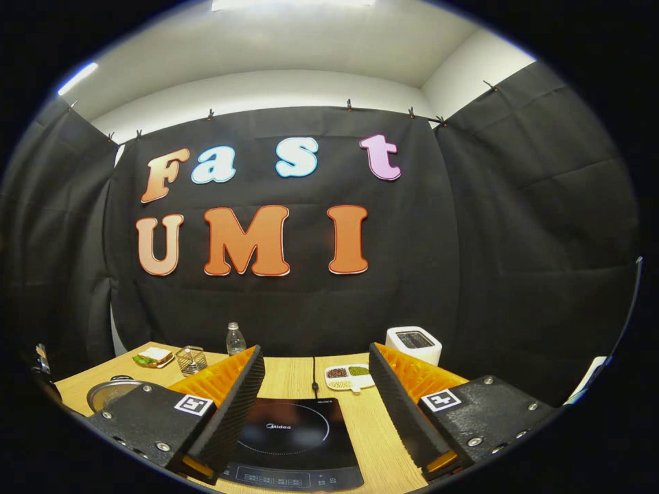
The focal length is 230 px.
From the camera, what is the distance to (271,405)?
35.2cm

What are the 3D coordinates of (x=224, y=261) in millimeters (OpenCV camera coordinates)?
(-413, 65, 799)

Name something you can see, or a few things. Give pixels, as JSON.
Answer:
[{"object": "cooktop", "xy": [291, 439]}]

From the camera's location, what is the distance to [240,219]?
820 millimetres

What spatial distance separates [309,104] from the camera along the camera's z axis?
99.6cm

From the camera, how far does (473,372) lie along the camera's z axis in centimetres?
66.2

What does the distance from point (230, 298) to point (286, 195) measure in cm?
52.0

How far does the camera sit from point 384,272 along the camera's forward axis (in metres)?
0.861

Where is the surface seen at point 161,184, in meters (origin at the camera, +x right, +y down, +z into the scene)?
(-0.784, -0.347, 0.774)

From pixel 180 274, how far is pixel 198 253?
0.458ft

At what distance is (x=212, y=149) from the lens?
0.835 metres

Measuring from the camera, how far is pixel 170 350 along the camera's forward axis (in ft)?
2.026

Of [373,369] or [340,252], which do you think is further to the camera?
[340,252]

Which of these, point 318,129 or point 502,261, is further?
point 318,129

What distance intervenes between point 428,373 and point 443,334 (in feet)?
3.210

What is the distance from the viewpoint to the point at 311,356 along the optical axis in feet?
2.618

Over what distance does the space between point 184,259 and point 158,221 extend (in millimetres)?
251

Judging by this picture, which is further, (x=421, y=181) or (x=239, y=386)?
(x=421, y=181)
